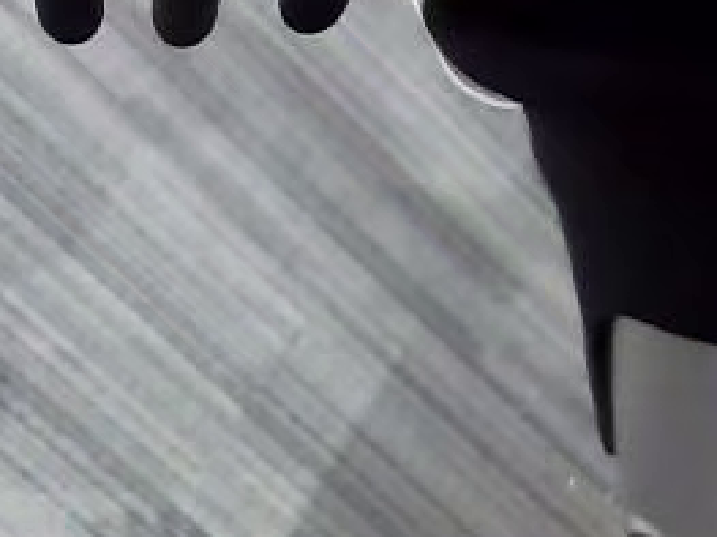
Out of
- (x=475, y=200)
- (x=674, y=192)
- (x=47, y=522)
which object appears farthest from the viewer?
(x=475, y=200)

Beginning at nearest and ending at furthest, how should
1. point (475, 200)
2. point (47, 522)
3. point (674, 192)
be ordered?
point (674, 192) → point (47, 522) → point (475, 200)

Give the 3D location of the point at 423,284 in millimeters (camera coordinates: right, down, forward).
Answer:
(55, 12, 749)

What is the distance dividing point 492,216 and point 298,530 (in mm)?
328

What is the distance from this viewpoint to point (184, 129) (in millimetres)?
639

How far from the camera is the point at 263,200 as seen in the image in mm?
673

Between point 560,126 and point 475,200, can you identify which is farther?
point 475,200

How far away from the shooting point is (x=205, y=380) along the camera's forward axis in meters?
0.637

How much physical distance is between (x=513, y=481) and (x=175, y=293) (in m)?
0.351

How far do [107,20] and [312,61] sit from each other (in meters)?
0.185

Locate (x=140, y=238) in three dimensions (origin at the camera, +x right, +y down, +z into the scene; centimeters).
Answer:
(-16.7, -2.2, 61.5)

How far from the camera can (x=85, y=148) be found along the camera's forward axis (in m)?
0.596

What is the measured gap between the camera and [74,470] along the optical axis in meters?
0.581

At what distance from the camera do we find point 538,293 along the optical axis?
0.814 metres

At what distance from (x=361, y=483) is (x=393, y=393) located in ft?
0.254

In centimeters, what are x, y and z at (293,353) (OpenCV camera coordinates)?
(-5.4, 6.7, 67.8)

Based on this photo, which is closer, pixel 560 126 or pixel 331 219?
pixel 560 126

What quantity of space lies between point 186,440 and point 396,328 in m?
0.207

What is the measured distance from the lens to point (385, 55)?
2.455 ft

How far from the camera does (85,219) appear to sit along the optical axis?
593mm

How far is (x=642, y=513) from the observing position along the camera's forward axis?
0.061 meters

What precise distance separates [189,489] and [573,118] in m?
0.610
